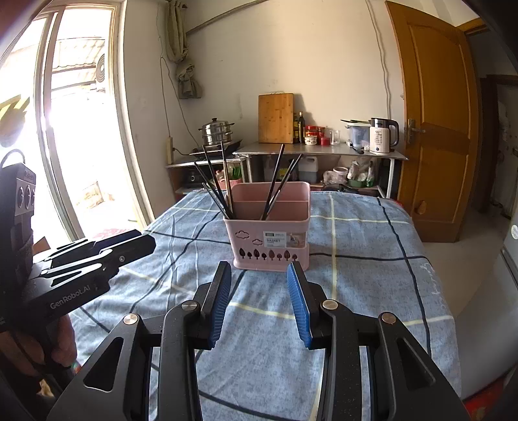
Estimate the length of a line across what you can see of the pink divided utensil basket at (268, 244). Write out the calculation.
Physical size ≈ 14.0 cm
Opposite edges: (226, 226), (308, 226)
Apparent size = 308 − 226 = 82 px
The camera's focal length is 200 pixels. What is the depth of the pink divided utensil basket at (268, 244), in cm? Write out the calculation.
Depth = focal length × physical size ÷ apparent size = 200 × 14.0 ÷ 82 = 34.1 cm
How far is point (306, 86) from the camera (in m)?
1.366
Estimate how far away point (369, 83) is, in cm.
116.6
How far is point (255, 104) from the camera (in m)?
1.573
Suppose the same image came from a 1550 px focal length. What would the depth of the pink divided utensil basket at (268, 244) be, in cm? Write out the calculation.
Depth = focal length × physical size ÷ apparent size = 1550 × 14.0 ÷ 82 = 264.6 cm
